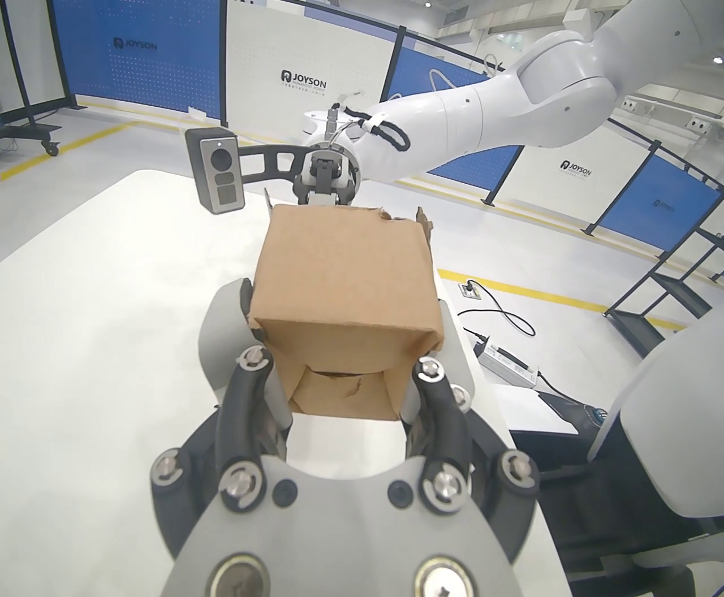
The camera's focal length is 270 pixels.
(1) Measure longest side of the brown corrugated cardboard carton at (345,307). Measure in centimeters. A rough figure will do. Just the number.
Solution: 10
